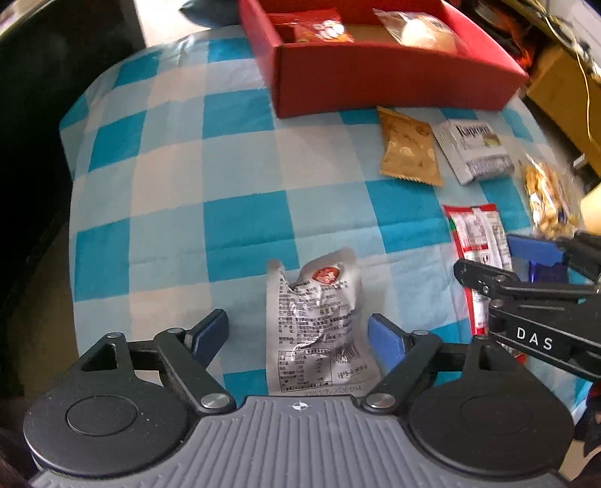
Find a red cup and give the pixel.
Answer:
not in this picture
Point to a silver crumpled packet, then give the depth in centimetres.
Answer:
(313, 322), 14.5 cm
